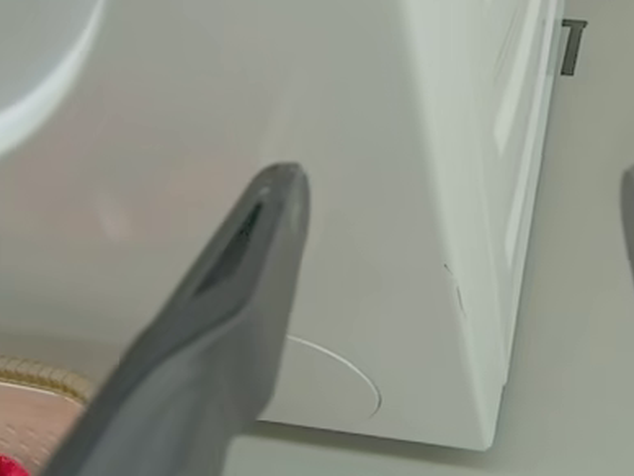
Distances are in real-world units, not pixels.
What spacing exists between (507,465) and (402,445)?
6.0cm

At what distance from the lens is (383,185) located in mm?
282

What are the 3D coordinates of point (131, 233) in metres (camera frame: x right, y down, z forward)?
(-0.076, -0.003, 0.353)

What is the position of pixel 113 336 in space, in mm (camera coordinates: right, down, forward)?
(-101, 48, 439)

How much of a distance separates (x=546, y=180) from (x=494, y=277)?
227 mm

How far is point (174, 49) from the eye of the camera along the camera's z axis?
0.256 m

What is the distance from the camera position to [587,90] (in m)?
0.638

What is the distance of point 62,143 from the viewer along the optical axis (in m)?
0.313

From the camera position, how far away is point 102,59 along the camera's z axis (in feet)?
0.884

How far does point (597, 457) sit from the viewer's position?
455 mm

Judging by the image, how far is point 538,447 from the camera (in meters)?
0.465

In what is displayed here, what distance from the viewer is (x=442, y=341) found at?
35.6 centimetres

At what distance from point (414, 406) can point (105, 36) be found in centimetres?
24.2

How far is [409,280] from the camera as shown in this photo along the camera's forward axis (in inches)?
12.76

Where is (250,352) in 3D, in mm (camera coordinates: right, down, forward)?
(-6, 11, 82)
